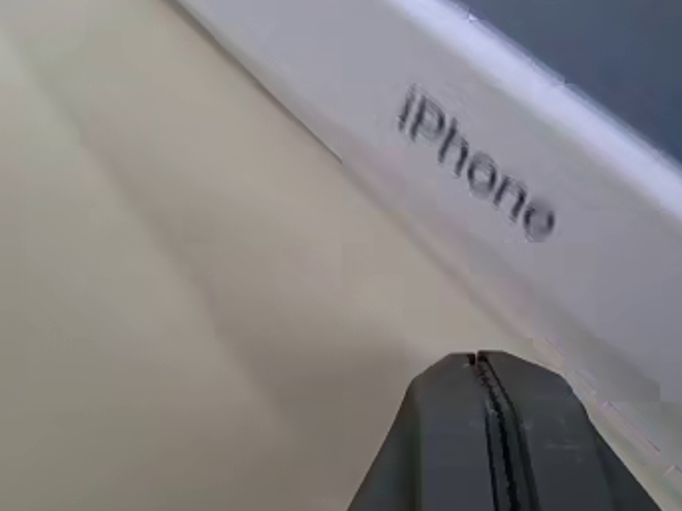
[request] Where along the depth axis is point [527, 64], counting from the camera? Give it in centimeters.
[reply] 9.0 cm.
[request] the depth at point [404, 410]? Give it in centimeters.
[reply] 7.8 cm.
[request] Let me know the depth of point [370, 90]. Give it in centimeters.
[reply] 10.9 cm.
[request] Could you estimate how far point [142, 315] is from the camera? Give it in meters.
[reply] 0.103 m.
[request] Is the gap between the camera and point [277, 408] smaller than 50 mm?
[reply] No.
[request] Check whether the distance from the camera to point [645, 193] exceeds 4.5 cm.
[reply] Yes.
